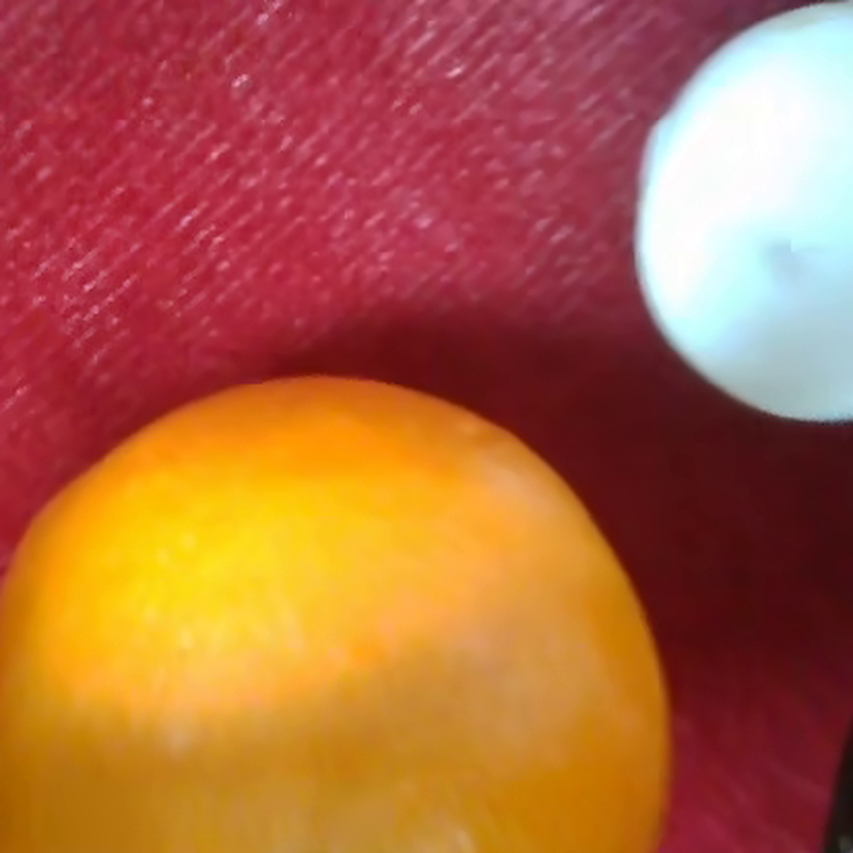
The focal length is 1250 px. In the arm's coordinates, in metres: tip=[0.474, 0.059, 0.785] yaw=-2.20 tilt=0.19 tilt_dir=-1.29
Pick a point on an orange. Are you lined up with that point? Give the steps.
Orange: pixel (319, 701)
Where the gripper would land: (308, 796)
Gap right in the image ≈ -0.002 m
Gap up in the image ≈ 0.016 m
Image right, in the arm's axes = (cos(yaw), sin(yaw)) = (cos(-2.20), sin(-2.20)) = (-0.589, -0.808)
Image up, in the arm's axes = (-sin(yaw), cos(yaw)) = (0.808, -0.589)
Move = gap right × image right + gap up × image up = -0.002 × (-0.589, -0.808) + 0.016 × (0.808, -0.589) = (0.014, -0.008) m
New position = tip + move = (0.474, 0.059) + (0.014, -0.008) = (0.488, 0.051) m
Length of the move = √(0.014² + (-0.008)²) = 0.016 m
Lined up (within 0.02 m)? 0.016 < 0.02, so yes
